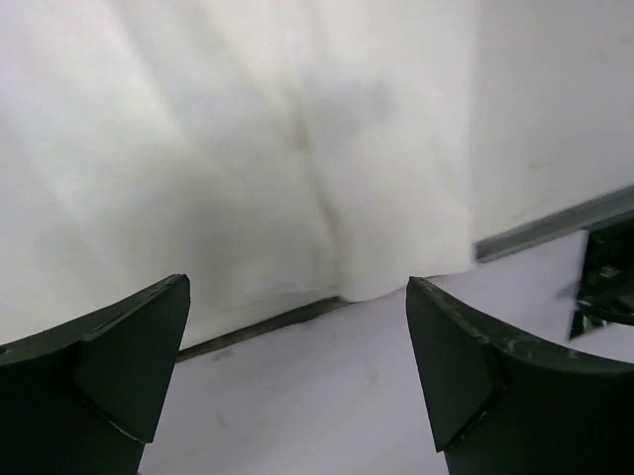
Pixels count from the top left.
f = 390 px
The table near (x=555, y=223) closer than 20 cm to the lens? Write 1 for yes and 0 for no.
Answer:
0
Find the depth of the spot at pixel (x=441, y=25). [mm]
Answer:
Depth: 206 mm.
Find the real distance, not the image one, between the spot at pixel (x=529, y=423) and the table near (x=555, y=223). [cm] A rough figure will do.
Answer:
Just about 27 cm.
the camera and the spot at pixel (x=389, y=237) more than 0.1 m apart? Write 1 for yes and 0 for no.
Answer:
1
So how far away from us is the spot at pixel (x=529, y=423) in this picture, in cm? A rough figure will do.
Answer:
That's 6 cm.
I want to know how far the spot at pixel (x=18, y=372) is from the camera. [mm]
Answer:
I'd estimate 65 mm.
